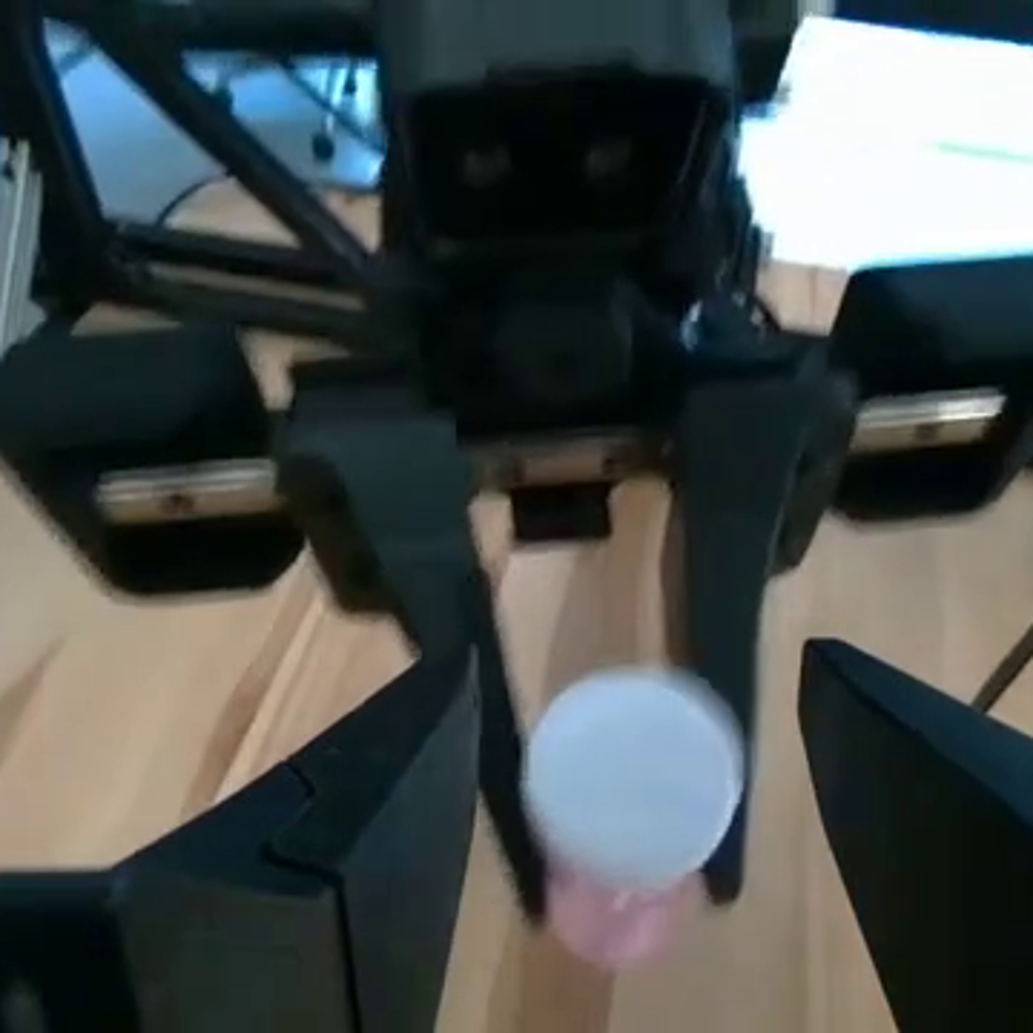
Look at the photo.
Q: Any idea how wide the white cap seen at (635, 761) is in cm? Digits only.
A: 2.6
Q: Give the depth of the white cap seen at (635, 761) relative to the camera. Use cm. Digits only.
A: 11.1
